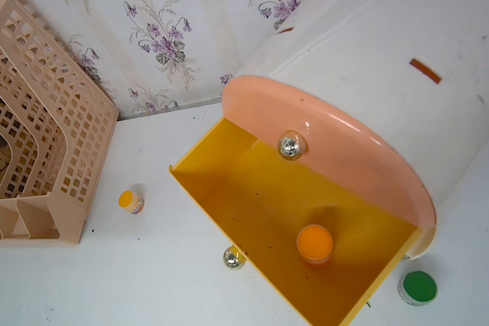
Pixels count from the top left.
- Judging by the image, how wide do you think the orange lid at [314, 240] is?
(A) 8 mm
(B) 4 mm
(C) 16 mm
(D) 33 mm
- (D)
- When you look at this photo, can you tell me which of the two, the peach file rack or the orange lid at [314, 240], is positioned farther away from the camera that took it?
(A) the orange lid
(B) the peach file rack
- (B)
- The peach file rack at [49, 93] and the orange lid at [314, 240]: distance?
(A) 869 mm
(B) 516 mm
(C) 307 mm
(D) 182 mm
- (B)
